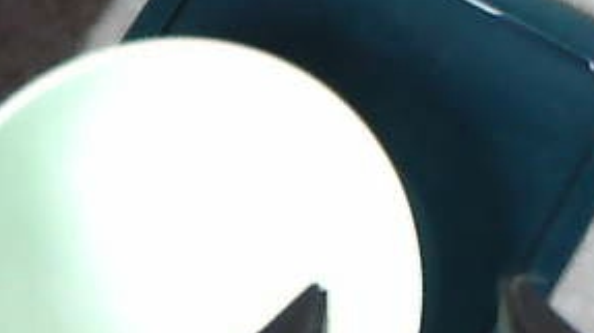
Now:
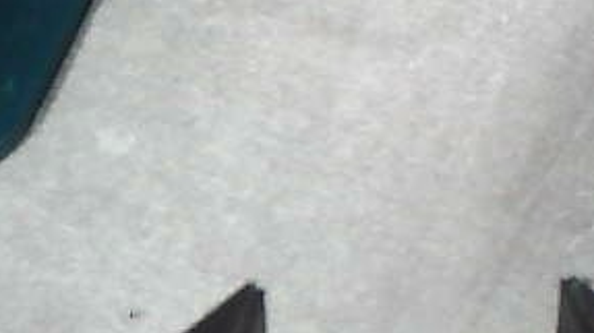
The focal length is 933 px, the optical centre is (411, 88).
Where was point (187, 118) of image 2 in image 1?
out of view
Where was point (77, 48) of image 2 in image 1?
out of view
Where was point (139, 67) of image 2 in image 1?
out of view
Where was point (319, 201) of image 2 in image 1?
out of view
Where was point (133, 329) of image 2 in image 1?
out of view
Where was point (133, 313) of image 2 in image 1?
out of view
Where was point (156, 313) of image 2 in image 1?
out of view
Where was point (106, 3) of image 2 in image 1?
out of view
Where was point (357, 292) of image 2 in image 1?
out of view
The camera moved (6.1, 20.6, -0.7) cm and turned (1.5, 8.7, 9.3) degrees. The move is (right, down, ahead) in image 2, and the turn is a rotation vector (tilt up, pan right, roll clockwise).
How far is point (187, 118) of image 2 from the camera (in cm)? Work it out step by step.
Same point in image 1: out of view, so can't triangulate
Estimated depth ≈ 27.0 cm
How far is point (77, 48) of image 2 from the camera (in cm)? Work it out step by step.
Same point in image 1: out of view, so can't triangulate
Estimated depth ≈ 27.2 cm
